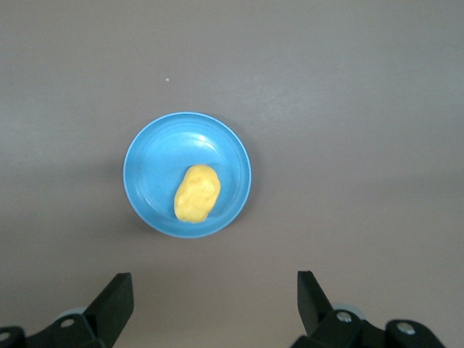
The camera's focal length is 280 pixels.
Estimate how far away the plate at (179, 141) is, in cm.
42.9
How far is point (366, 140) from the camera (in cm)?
45.3
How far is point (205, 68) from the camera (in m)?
0.43
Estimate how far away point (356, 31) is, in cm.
42.3
